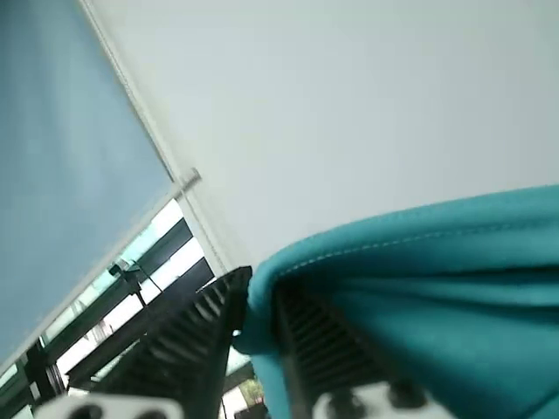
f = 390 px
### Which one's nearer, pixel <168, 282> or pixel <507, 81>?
Pixel <507, 81>

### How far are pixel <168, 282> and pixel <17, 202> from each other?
51.5 cm

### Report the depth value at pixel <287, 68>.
68.8 cm

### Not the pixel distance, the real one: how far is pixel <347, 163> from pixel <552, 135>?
26.7 cm

